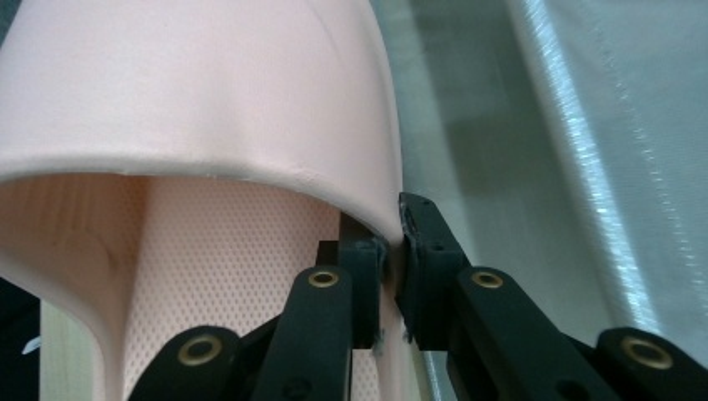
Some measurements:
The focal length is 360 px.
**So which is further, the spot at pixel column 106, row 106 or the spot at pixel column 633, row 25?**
the spot at pixel column 633, row 25

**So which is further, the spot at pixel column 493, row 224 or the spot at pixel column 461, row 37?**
the spot at pixel column 461, row 37

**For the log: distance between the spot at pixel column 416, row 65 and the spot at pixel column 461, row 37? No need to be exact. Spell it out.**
six centimetres

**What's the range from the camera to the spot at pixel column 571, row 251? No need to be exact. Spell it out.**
twenty-nine centimetres

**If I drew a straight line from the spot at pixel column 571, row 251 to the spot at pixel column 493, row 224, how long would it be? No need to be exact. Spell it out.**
seven centimetres

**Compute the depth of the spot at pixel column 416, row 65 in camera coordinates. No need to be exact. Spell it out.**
thirty-two centimetres

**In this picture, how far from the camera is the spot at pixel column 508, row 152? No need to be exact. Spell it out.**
thirty-one centimetres

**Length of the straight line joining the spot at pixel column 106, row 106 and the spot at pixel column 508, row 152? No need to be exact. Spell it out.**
thirty centimetres

